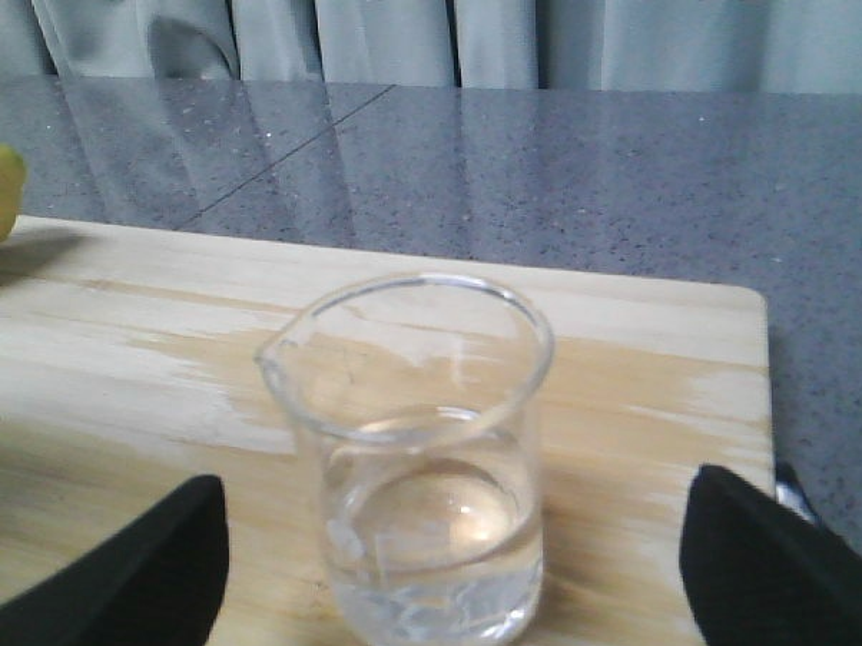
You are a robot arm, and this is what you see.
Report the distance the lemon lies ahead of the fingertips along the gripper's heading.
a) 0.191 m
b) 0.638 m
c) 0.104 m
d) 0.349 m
a
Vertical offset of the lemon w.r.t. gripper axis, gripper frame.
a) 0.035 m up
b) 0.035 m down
a
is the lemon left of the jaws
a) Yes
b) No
a
